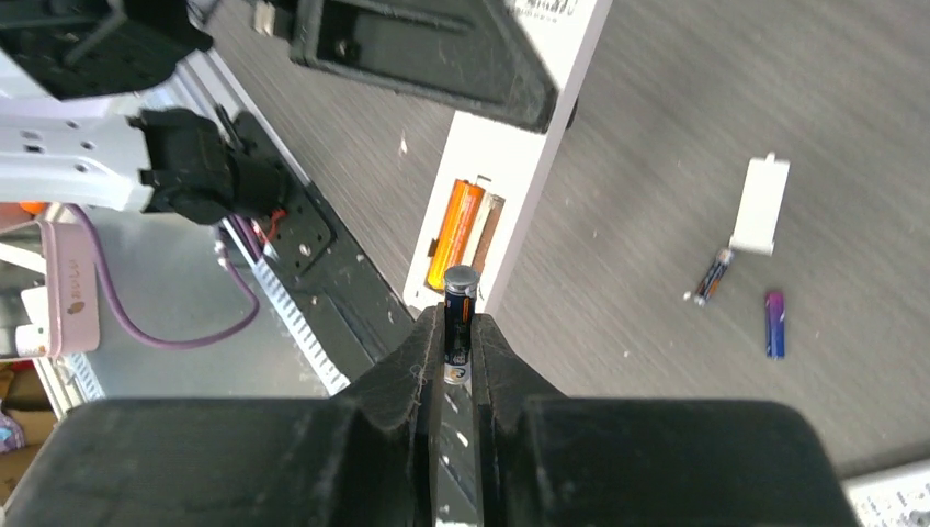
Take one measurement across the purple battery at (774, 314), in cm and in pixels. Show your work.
Actual span ≈ 4.5 cm
Opposite edges: (774, 290), (774, 358)
Span in the image = 358 − 290 = 68 px
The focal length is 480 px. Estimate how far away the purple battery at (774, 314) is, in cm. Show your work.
Distance = focal length × actual span / span in the image = 480 × 4.5 / 68 = 31.8 cm
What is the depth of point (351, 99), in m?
0.474
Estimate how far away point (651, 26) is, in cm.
35.3
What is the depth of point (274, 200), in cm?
48.9
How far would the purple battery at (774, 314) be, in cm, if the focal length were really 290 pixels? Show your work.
Distance = focal length × actual span / span in the image = 290 × 4.5 / 68 = 19.2 cm
